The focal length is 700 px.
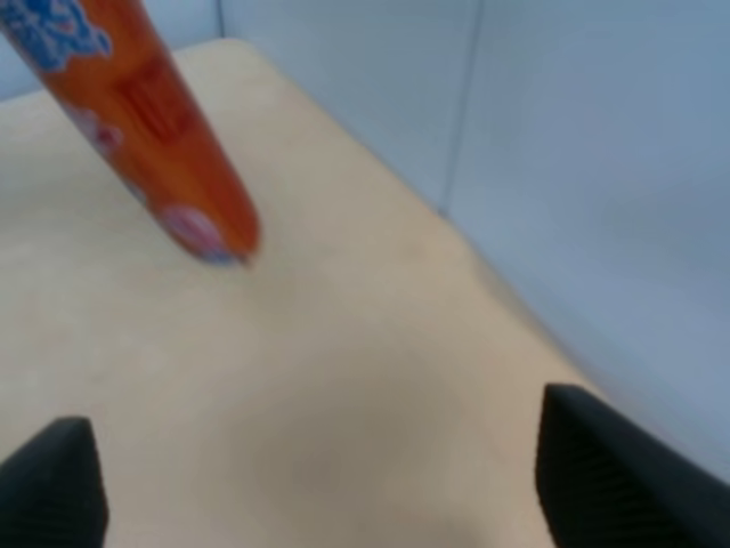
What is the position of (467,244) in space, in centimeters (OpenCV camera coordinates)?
(7.3, -3.4, 53.8)

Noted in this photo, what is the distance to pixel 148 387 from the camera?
0.444m

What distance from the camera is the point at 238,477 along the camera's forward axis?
40.7cm

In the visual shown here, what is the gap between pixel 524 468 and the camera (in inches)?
16.40

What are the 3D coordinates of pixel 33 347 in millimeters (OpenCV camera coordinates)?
(-221, 38, 461)

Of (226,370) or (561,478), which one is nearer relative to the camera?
(561,478)

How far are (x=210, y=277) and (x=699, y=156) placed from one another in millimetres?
324

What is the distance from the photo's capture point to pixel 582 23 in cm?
36.8

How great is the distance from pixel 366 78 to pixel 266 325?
22.9 centimetres

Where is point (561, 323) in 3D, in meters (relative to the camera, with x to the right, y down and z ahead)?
(0.131, 0.024, 0.484)

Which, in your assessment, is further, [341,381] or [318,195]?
[318,195]

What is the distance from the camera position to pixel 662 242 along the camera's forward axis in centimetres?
38.7

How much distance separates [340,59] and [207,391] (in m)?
0.310

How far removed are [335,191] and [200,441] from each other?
0.240m

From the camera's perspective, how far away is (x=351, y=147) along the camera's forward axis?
0.613m

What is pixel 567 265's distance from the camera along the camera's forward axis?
460 mm

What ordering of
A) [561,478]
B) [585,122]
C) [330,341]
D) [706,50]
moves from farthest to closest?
[330,341] > [585,122] > [706,50] > [561,478]

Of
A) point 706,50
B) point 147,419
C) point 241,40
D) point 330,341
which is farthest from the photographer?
point 241,40

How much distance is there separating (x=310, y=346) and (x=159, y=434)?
0.109 meters

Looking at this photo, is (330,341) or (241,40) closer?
(330,341)

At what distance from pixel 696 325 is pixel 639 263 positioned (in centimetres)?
4.6

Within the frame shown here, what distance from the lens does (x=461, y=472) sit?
0.414 metres

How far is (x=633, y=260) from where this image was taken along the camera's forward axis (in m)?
0.409
